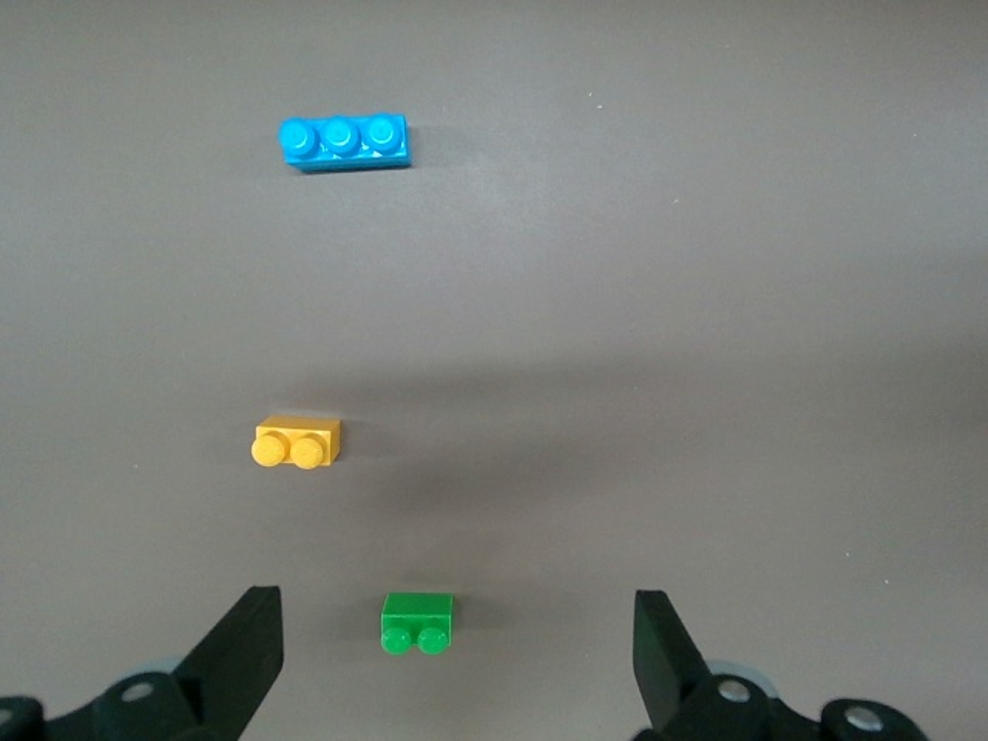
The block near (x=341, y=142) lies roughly 38.5 centimetres from the fingertips.
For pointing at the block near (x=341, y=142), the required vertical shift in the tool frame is up.
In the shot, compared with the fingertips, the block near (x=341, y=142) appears higher.
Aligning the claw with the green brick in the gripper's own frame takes 6.7 centimetres left and 18.6 centimetres down.
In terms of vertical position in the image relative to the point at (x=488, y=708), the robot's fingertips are further up.
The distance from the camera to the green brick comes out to 53.6 centimetres.
